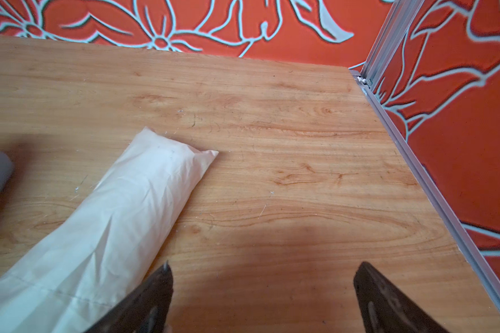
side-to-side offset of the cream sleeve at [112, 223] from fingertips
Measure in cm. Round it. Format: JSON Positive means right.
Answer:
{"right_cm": -10}
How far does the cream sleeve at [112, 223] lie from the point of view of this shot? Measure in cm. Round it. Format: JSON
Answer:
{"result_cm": 13}
